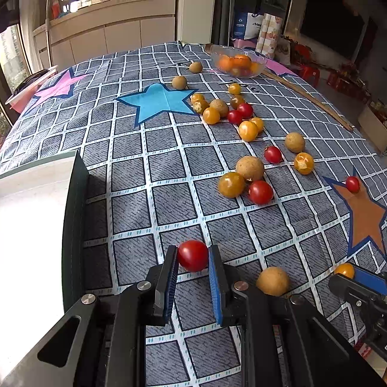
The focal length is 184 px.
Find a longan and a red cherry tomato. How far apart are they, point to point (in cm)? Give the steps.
Longan: at (250, 168), depth ≈ 15.8 cm
Red cherry tomato: at (193, 255), depth ≈ 11.4 cm
Offset across the image ≈ 8.3 cm
Depth offset = 15.8 − 11.4 = 4.4 cm
Straight-line distance = √(offset across the image² + depth offset²) = √(8.3² + 4.4²) = 9.4 cm
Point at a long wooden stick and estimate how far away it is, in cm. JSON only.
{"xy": [310, 98], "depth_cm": 30.3}
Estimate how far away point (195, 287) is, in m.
0.127
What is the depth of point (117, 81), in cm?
27.2
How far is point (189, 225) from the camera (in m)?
0.151
